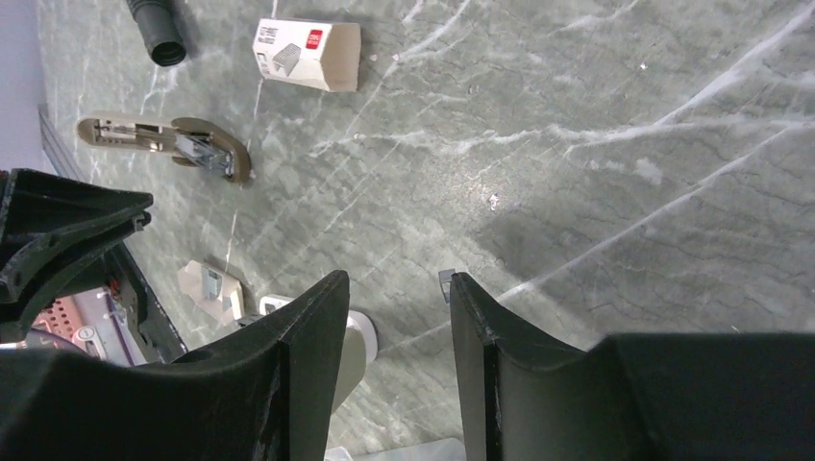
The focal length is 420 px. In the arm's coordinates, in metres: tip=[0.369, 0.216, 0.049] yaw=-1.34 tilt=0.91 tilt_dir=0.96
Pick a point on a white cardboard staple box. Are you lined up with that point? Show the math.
White cardboard staple box: pixel (307, 52)
Where the gripper would land if it went straight down: (460, 256)
Gap right in the picture: about -0.064 m
Gap up in the picture: about 0.085 m
Picture right, in the arm's axes = (cos(yaw), sin(yaw)) = (cos(-1.34), sin(-1.34)) = (0.229, -0.973)
Picture up, in the arm's axes = (-sin(yaw), cos(yaw)) = (0.973, 0.229)
Move = gap right * picture right + gap up * picture up = -0.064 * (0.229, -0.973) + 0.085 * (0.973, 0.229) = (0.068, 0.082) m
Target = tip + move = (0.369, 0.216) + (0.068, 0.082) = (0.437, 0.298) m
Length of the move = sqrt(0.068^2 + 0.082^2) = 0.107 m
Lined up (within 0.02 m)? 0.107 >= 0.02, so no
